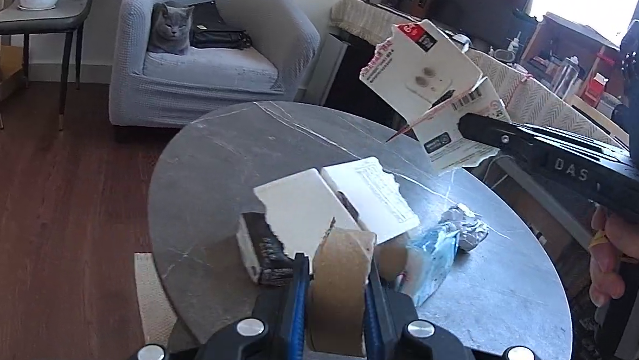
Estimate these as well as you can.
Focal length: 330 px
Is the width of the brown cardboard tape roll too great for fingers that open to 7 millimeters? Write 1 for yes and 0 for no.
1

camera frame: the location of the card at (423, 76) relative to the crumpled foil ball at (470, 231), as left/right, up/down, forward/back distances?
Left: 74 millimeters, up: 124 millimeters and back: 93 millimeters.

Across the image, toward the brown cardboard tape roll, which way does the crumpled foil ball need to go? Left or right?
Left.

hey, quick one: if someone slid the blue plastic wrapper over to the brown cardboard tape roll, would it be getting closer to the camera or farther from it?
Closer.

If the robot picked up the dark-printed box at (263, 255) and set it down at the crumpled foil ball, would the object move farther from the camera or closer to the camera?
Farther.

In the camera view, which way is the card from the dark-printed box at (263, 255): left or right?
Right.

On the image's horizontal axis, does the dark-printed box at (263, 255) fall left or right of the blue plastic wrapper?
Left.

